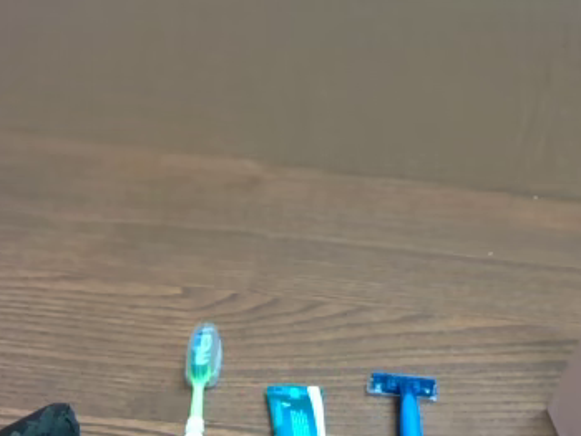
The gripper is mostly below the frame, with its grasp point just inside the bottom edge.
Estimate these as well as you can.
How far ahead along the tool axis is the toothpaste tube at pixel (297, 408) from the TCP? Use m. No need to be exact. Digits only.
0.16

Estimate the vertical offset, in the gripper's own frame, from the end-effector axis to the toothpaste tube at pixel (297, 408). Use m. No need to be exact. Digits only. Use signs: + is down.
0.14

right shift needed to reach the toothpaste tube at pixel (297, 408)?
No

